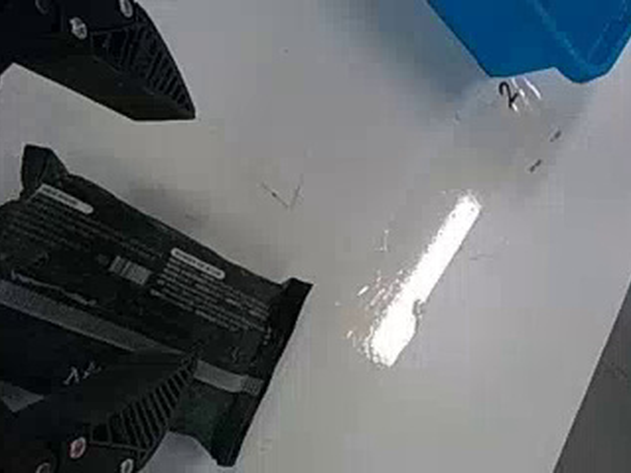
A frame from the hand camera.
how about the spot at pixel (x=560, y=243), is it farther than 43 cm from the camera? Nope
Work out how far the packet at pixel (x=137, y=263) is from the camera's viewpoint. 17.8 cm
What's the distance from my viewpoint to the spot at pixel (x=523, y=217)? 29.1 cm
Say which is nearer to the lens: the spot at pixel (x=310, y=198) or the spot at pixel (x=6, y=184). The spot at pixel (x=6, y=184)
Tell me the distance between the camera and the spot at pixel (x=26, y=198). 16.6 cm
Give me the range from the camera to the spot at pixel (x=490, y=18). 25.0 cm
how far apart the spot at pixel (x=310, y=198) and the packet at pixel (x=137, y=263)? 9.5 cm
